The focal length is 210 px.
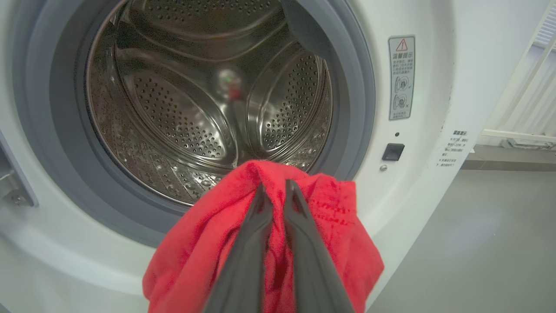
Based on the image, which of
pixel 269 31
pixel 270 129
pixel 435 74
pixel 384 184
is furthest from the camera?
pixel 270 129

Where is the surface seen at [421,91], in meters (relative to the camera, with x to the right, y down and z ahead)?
(0.151, -0.081, 0.218)

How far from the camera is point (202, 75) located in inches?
19.89

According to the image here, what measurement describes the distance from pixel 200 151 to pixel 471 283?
94.9 cm

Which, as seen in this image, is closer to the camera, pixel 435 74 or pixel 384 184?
pixel 435 74

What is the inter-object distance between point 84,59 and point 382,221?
0.408m

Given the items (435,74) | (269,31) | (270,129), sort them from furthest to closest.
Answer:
(270,129), (269,31), (435,74)

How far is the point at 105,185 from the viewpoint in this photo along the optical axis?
9.60 inches

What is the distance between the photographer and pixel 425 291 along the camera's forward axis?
0.612m

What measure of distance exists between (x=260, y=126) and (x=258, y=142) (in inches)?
1.92

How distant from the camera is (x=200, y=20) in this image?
44.0 cm

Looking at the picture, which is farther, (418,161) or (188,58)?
(188,58)

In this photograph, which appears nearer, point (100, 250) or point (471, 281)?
point (100, 250)

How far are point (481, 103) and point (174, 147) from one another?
25.23 inches

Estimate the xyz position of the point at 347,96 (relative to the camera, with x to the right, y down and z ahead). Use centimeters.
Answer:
(6.9, -7.2, 21.1)

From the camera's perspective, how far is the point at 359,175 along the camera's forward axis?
10.47 inches

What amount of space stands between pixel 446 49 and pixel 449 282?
2.503 feet

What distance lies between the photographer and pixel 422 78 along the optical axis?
0.211 m

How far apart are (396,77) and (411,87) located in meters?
0.023

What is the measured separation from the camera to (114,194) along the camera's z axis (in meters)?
0.250

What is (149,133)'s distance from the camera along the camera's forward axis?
565 mm

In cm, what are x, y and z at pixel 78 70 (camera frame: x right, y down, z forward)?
(-20.7, -10.1, 20.4)

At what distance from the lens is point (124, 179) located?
287 mm
